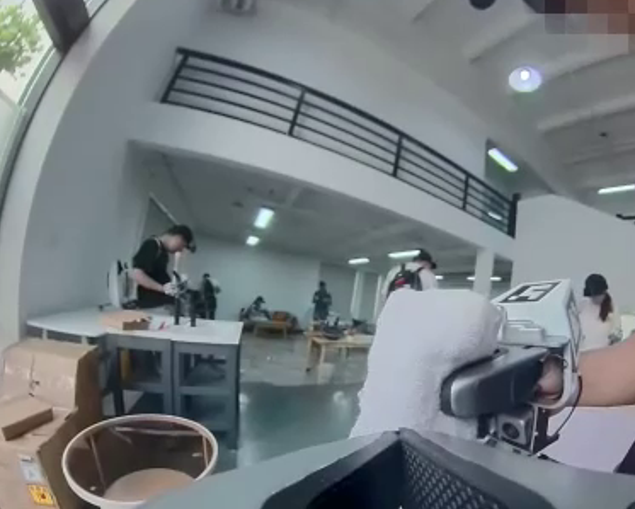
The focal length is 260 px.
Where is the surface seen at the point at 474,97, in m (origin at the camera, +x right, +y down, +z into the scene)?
(2.815, -3.252, 4.223)

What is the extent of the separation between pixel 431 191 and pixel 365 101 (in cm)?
169.6

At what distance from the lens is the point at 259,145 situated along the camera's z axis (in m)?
2.883

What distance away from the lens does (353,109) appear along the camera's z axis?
3478mm

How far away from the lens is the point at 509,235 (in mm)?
4281

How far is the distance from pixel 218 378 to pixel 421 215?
10.301 ft

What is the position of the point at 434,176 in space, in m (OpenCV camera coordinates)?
(1.777, -1.303, 3.791)

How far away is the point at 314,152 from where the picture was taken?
3041mm

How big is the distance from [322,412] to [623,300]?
442.1 centimetres

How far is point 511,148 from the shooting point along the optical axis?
4.512m

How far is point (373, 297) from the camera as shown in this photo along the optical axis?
6935mm

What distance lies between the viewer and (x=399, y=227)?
178.61 inches

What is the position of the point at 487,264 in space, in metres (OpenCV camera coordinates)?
(2.955, 0.085, 3.901)

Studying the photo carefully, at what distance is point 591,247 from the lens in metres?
2.667

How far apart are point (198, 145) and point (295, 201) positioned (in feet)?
5.922

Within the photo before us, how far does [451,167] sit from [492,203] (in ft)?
4.140

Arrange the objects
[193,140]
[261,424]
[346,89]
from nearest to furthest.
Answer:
[261,424] → [193,140] → [346,89]

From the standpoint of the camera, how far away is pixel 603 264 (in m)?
2.417

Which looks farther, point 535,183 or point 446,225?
point 535,183

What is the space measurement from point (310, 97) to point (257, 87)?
67.2 centimetres

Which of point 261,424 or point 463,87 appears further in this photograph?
point 463,87

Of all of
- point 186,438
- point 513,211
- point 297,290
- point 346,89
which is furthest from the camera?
point 297,290

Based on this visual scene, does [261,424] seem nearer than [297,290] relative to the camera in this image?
Yes
